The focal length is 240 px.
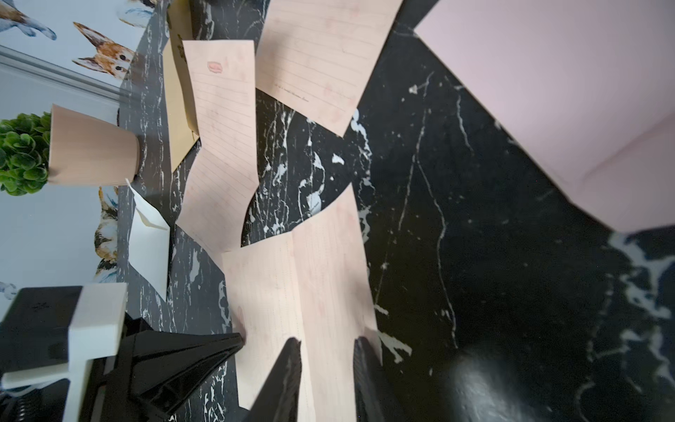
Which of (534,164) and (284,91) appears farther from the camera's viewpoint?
(284,91)

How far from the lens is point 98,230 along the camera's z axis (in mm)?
622

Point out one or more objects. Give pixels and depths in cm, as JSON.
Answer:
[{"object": "pink envelope", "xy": [548, 91], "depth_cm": 9.6}, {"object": "paper", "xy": [321, 277], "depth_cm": 16.8}]

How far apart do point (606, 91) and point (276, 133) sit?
19.1 cm

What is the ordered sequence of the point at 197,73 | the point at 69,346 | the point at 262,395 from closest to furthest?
the point at 262,395 → the point at 69,346 → the point at 197,73

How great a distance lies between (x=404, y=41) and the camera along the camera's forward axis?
136 mm

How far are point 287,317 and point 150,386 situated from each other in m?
0.102

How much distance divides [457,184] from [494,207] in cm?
1.8

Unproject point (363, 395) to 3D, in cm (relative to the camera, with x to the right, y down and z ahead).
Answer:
(1.0, 4.8, 6.7)

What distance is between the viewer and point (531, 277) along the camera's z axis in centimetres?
9.8

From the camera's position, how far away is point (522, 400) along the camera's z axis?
0.321 ft

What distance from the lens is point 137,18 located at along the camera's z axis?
20.14 inches

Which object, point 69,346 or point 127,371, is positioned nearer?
point 69,346

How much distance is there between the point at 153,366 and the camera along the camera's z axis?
6.83 inches

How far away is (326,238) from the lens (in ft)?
0.547

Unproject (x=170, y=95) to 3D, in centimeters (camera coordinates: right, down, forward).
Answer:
(-25.1, -17.6, 37.6)

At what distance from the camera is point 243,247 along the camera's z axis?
0.759ft

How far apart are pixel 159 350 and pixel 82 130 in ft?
1.435
